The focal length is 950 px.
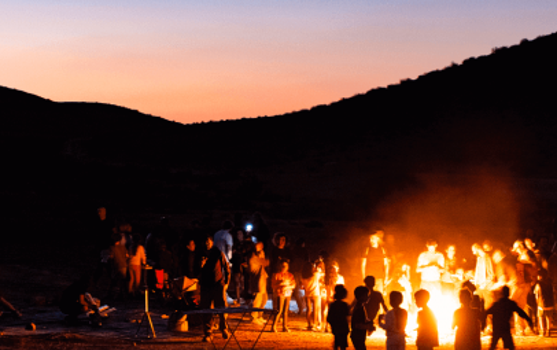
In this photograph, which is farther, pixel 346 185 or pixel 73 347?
pixel 346 185

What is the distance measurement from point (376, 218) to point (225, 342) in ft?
98.7

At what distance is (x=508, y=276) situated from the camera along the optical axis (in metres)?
15.3

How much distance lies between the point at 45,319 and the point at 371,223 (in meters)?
27.2

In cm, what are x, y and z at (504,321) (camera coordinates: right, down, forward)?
(303, 197, 1257)

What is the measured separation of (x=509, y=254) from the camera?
1546 centimetres

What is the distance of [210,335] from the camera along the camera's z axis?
15348 mm

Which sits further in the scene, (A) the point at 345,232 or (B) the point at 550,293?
(A) the point at 345,232

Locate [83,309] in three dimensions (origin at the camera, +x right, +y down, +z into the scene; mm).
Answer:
(-3360, 2316, 16392)

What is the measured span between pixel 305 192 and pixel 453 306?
40.3 meters

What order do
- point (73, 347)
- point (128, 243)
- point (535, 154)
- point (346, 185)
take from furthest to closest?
1. point (535, 154)
2. point (346, 185)
3. point (128, 243)
4. point (73, 347)

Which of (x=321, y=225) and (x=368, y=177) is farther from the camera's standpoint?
(x=368, y=177)

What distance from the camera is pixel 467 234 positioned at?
123 feet

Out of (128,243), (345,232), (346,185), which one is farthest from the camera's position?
(346,185)

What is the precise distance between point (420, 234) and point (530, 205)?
32.9ft

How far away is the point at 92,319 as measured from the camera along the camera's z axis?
16.3 metres

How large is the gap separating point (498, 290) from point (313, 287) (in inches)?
173

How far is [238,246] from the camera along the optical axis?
19.7 m

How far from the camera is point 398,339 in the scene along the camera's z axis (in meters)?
11.5

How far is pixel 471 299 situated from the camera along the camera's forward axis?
1190cm

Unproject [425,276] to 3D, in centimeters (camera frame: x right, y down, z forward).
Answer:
(248, 170, 1580)

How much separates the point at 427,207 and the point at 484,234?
11532mm

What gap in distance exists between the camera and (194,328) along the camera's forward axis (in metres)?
16.4
